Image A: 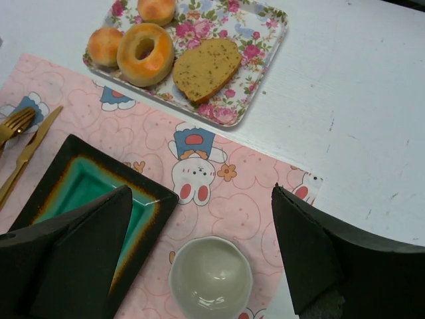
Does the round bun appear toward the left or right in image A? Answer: Left.
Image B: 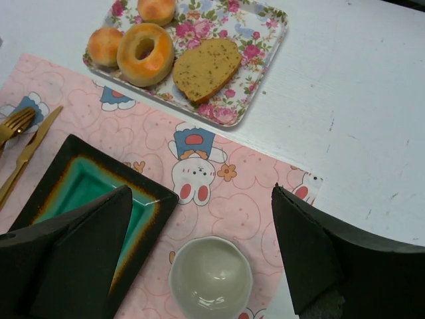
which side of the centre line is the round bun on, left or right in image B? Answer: Left.
